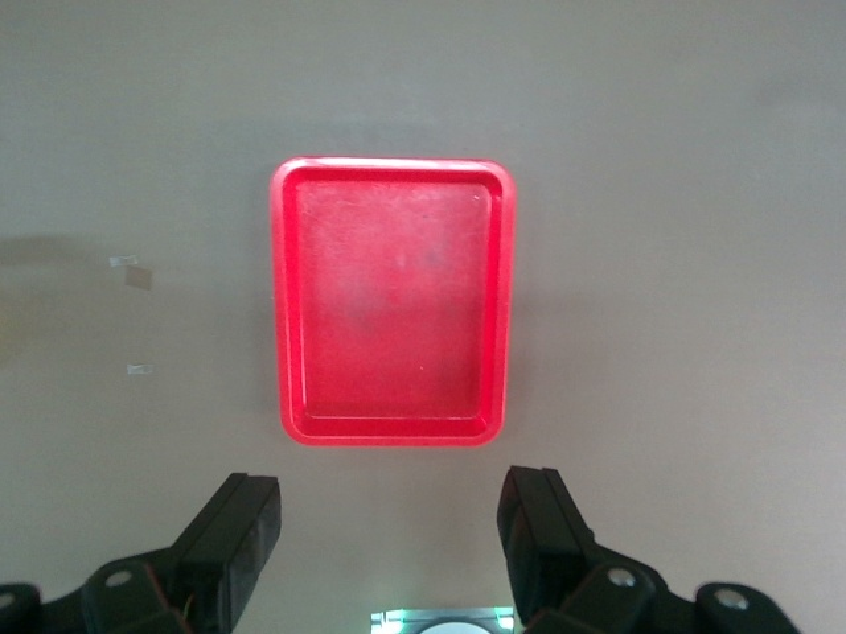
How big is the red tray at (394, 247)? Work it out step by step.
Actual size ≈ 32.8 cm
Edge pixels: (392, 159), (392, 444)
Size in pixels = 444 − 159 = 285 px
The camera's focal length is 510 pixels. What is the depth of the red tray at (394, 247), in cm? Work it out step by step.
Distance from the camera = focal length × actual size / size in pixels = 510 × 32.8 / 285 = 58.7 cm
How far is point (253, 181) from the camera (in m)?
0.57
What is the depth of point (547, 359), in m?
0.62
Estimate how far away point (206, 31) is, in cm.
53.4
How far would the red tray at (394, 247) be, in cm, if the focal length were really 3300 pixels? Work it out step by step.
Distance from the camera = focal length × actual size / size in pixels = 3300 × 32.8 / 285 = 379.8 cm
